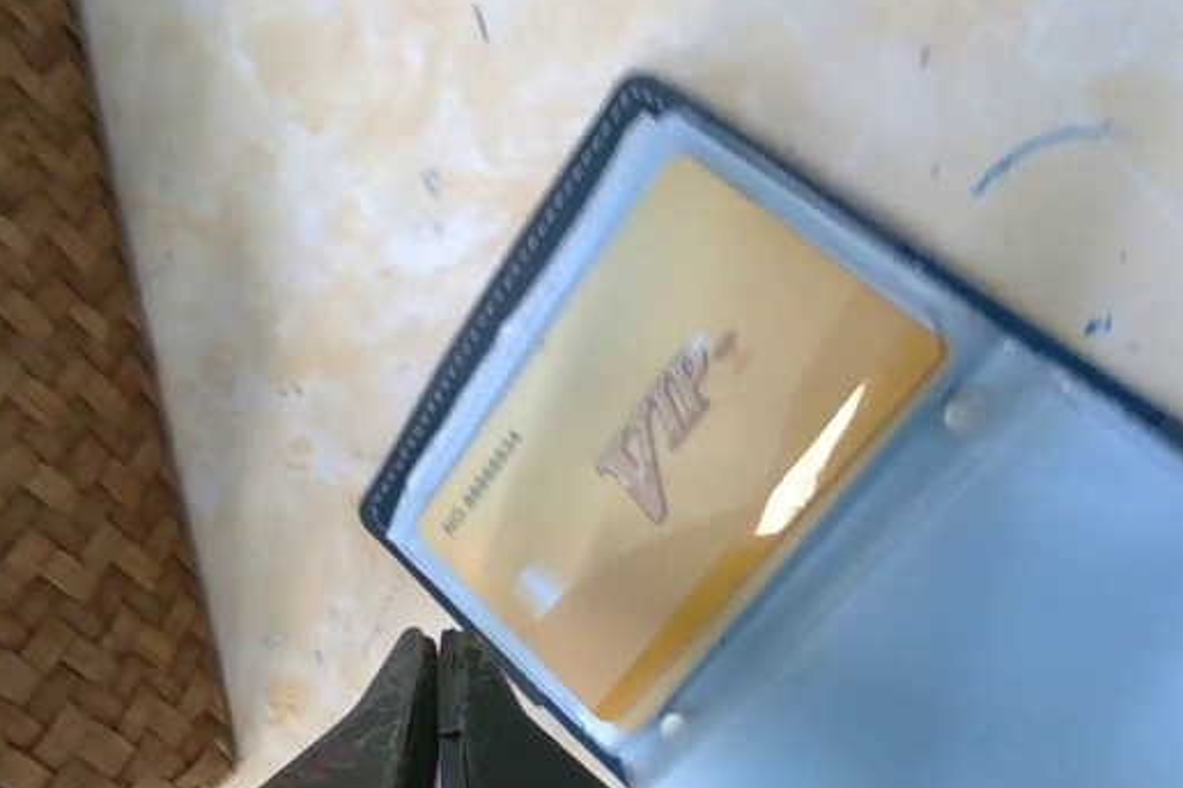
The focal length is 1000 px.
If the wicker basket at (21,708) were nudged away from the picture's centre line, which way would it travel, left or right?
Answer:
Left.
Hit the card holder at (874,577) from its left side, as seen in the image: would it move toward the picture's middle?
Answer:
No.
